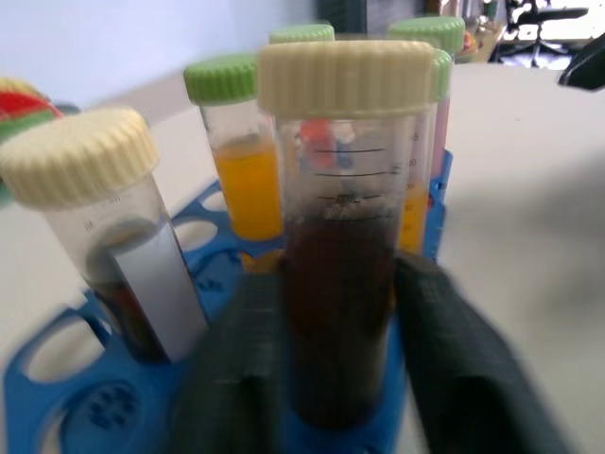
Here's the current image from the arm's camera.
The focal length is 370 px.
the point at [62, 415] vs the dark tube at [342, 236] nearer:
dark tube at [342, 236]
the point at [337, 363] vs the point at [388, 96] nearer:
point at [388, 96]
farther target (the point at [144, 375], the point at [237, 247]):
point at [237, 247]
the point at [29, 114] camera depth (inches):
14.4
